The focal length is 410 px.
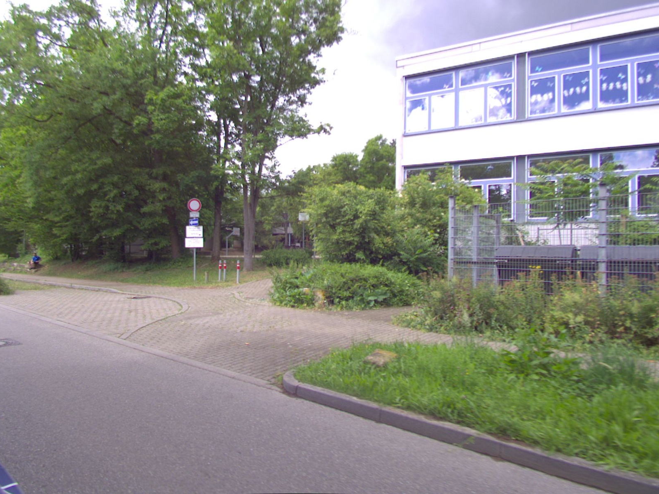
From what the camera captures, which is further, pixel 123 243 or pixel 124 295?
pixel 123 243

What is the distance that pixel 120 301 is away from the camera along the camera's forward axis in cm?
1325

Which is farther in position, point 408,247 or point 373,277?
point 408,247

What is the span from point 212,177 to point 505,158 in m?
14.0

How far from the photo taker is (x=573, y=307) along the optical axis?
640 centimetres

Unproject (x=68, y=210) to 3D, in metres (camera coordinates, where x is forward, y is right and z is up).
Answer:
(20.42, -13.53, 1.82)

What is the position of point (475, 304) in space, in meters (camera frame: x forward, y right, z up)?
(7.28, 2.51, -0.96)

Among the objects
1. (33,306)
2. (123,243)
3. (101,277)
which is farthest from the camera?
(123,243)

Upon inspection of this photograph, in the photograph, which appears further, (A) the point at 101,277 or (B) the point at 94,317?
(A) the point at 101,277

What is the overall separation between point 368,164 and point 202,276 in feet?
72.3

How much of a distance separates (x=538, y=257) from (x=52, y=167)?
25926 mm

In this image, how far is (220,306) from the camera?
1158cm

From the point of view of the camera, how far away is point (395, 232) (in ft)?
41.4

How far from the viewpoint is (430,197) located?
13559 mm

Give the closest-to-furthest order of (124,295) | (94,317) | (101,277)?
(94,317)
(124,295)
(101,277)

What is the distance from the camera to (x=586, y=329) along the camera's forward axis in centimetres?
639

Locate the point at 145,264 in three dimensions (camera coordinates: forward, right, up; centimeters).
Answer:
(2584, -1189, -110)

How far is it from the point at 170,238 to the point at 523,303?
69.1ft

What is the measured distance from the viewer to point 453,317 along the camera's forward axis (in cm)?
743

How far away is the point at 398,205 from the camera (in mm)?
14430

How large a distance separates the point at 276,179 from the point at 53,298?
1087 cm

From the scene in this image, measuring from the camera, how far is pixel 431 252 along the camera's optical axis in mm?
12060

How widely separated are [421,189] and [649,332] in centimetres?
819
